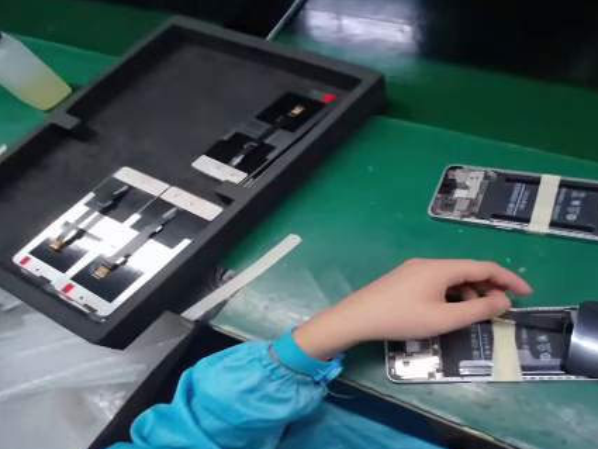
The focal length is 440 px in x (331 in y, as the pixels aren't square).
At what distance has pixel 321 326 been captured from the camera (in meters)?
0.28

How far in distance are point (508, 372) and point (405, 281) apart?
5.15 inches

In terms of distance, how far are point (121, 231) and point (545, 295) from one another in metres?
0.39

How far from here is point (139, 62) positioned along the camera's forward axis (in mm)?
624

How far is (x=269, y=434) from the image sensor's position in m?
0.32

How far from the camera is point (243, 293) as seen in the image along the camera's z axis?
1.336ft

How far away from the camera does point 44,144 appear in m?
0.55

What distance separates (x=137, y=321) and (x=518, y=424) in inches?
13.31

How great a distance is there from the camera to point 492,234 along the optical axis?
38.1 cm

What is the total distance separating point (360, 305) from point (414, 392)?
4.56 inches

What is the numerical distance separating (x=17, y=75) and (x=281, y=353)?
1.764 feet

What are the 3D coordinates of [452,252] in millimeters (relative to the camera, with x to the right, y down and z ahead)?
(137, 33, 382)

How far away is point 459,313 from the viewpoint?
0.27 m

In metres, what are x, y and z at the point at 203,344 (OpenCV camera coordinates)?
(-0.090, 0.152, 0.406)

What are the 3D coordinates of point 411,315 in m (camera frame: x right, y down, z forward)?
(0.072, 0.076, 0.264)

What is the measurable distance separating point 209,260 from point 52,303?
147mm

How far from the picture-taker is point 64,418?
50.0 centimetres

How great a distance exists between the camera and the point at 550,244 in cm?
36.2
